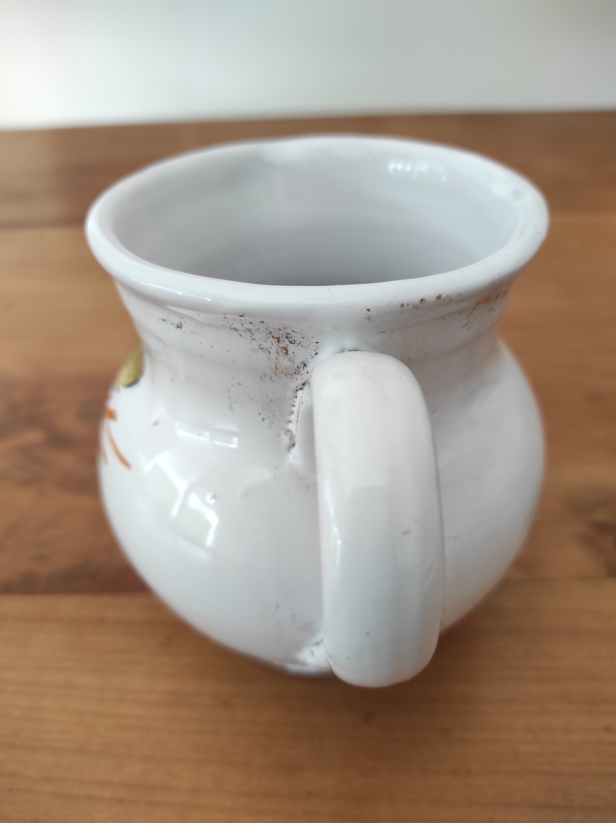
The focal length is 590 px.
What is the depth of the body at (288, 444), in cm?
15.1
